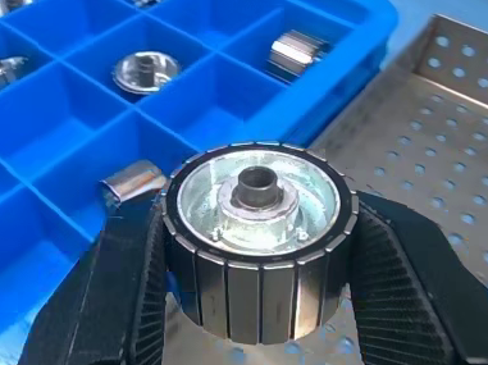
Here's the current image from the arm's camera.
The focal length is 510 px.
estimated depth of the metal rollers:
8.3 centimetres
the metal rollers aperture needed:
2.9 centimetres
